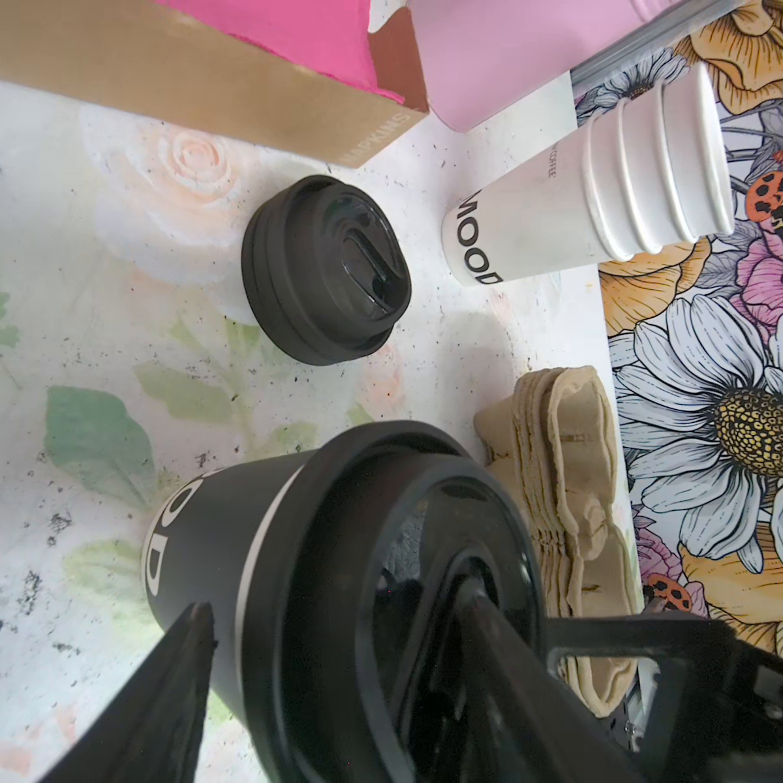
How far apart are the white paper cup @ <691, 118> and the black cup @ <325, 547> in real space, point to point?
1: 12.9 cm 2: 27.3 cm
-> 2: 27.3 cm
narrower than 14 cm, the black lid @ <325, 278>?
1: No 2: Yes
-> 2: Yes
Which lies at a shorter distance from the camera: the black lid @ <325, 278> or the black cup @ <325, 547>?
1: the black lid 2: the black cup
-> 2: the black cup
